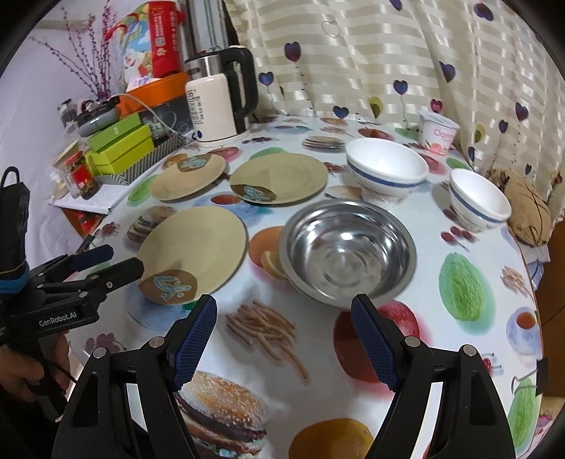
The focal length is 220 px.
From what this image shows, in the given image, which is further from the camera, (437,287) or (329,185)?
(329,185)

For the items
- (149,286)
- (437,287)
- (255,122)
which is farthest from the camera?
(255,122)

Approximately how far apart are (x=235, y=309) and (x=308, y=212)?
12.2 centimetres

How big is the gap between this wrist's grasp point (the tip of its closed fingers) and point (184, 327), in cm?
6.6

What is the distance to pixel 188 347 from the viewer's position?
0.072 metres

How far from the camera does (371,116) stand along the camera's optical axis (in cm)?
52.7

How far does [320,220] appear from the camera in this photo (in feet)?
0.736

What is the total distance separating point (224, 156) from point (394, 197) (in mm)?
344

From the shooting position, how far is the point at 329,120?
55.6 cm

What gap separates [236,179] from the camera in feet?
1.057

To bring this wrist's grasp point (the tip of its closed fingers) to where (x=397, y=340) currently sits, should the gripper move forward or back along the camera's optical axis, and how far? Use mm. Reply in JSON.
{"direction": "back", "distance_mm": 57}

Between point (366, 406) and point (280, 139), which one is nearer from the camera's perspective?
point (366, 406)

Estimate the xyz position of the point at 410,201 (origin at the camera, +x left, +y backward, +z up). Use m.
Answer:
(-0.194, -0.283, 0.059)

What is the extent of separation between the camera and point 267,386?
0.482 feet

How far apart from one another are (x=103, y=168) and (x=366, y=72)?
760 millimetres

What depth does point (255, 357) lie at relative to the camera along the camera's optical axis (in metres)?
0.165

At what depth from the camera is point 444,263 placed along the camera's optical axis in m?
0.204

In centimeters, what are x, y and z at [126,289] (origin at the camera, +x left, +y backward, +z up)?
(19.9, -22.1, -6.4)

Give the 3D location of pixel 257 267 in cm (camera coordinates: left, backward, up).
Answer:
(2.6, -23.0, -2.9)

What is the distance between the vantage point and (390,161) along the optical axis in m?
0.270

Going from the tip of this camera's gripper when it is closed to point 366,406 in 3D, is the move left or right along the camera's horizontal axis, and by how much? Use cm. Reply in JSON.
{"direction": "right", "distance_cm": 6.6}

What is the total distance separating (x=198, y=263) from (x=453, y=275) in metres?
0.298

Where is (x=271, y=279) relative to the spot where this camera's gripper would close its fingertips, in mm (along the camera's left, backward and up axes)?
(12, -89, -4)

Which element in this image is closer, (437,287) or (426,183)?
(437,287)

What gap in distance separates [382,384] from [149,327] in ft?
0.758

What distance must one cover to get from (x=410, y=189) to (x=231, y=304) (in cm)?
23.5

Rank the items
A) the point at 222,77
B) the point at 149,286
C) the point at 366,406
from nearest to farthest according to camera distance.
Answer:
the point at 366,406 → the point at 149,286 → the point at 222,77
